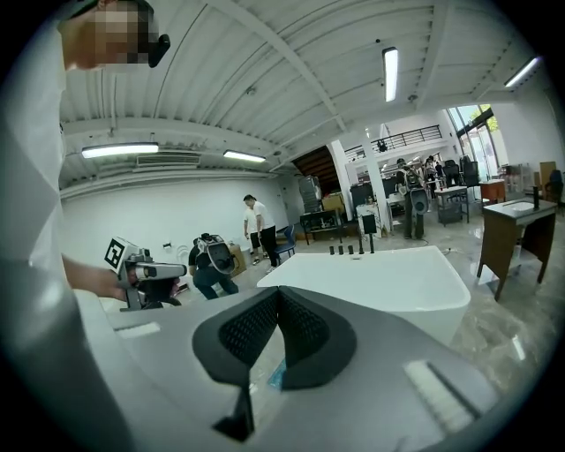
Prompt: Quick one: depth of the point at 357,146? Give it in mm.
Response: 4573 mm

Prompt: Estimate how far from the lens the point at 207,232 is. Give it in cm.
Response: 408.5 cm

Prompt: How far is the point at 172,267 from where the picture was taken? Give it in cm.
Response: 22.3 cm

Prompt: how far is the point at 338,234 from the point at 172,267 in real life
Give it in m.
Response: 4.431 m

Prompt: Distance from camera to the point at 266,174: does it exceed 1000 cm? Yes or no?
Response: no

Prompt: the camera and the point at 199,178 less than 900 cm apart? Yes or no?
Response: yes

